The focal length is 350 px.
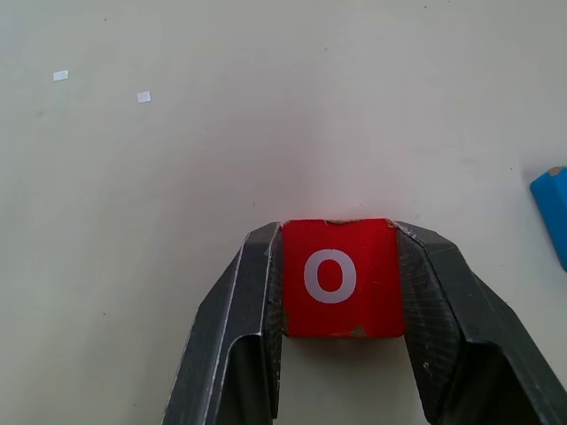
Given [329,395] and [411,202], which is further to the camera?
[411,202]

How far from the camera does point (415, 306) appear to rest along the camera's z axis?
7.9cm

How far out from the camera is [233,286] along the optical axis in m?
0.07

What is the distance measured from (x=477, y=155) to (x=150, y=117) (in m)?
0.12

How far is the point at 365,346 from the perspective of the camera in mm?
94

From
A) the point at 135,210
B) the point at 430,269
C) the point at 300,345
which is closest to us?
the point at 430,269

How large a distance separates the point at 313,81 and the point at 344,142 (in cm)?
2.8

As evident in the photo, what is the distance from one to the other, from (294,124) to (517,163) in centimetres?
7.6

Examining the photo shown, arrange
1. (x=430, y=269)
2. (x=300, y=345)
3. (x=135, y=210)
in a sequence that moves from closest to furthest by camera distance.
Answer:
(x=430, y=269) → (x=300, y=345) → (x=135, y=210)

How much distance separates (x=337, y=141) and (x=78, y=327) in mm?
100

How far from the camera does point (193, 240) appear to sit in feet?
0.36

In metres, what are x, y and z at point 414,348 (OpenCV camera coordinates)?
(0.031, 0.031, 0.079)

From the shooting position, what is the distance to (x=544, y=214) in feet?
0.35

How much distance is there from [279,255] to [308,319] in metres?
0.02

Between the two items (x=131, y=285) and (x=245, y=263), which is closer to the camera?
(x=245, y=263)

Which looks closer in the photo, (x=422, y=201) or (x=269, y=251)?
(x=269, y=251)

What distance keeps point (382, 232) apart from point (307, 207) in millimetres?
25

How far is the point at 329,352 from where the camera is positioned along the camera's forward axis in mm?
93

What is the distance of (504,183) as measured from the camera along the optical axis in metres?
0.11

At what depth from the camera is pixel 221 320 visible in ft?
0.21

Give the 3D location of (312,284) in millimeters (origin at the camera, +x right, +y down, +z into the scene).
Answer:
(9, 20, 97)

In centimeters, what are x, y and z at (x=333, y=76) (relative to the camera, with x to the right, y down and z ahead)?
(2.0, -5.1, 13.1)

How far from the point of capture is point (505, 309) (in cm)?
6.2
